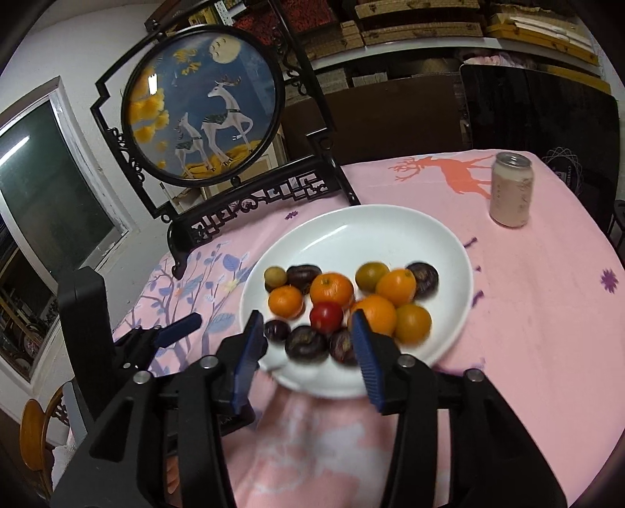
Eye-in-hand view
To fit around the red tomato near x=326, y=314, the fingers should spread 3.0 cm.
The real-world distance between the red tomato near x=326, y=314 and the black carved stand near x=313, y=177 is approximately 29.9 cm.
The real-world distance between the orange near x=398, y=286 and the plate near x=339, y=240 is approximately 14.9 cm.
